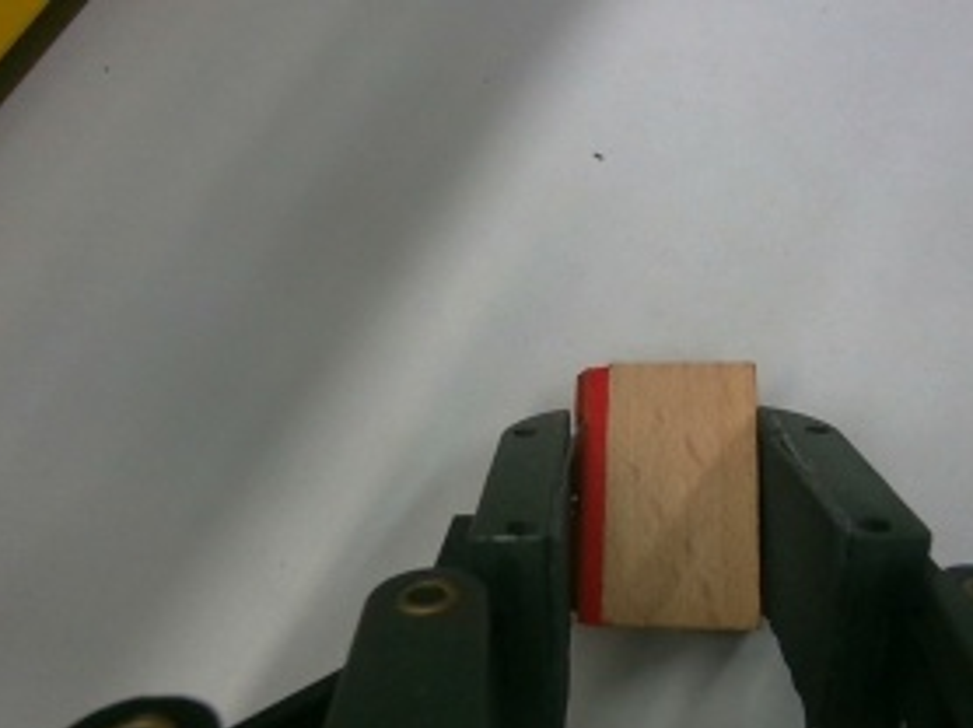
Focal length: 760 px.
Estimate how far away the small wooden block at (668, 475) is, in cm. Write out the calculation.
Actual span ≈ 3.0 cm
Endpoints: (668, 365), (668, 628)
Span in pixels = 628 − 365 = 263 px
Distance = focal length × actual span ÷ span in pixels = 760 × 3.0 ÷ 263 = 8.7 cm
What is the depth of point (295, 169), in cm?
13.6
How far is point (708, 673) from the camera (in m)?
0.11
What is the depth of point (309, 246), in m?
0.13
